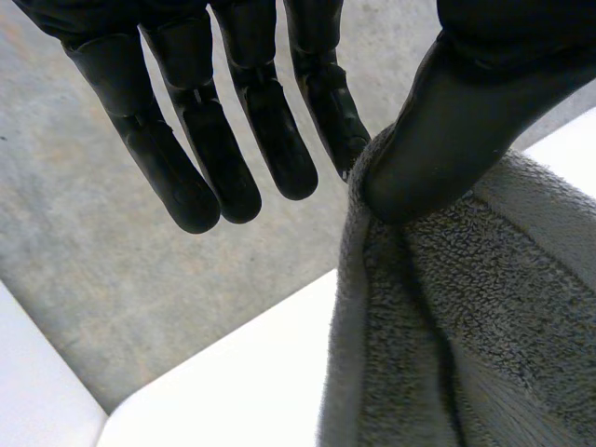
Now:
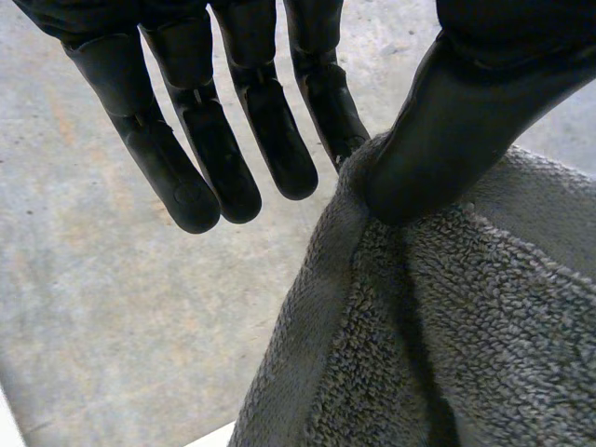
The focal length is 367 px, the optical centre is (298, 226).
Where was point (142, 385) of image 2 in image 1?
[158, 296]
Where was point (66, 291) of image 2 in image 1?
[63, 215]
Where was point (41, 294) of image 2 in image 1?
[38, 221]
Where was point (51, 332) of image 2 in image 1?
[59, 257]
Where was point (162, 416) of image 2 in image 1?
[184, 322]
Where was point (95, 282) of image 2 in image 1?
[90, 203]
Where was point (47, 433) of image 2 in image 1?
[80, 347]
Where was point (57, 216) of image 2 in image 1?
[33, 138]
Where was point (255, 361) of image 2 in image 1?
[265, 262]
